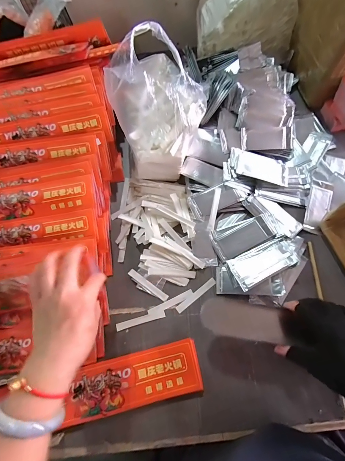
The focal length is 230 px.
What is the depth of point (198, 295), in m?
0.44
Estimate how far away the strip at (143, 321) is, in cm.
42.8
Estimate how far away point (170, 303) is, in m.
0.43
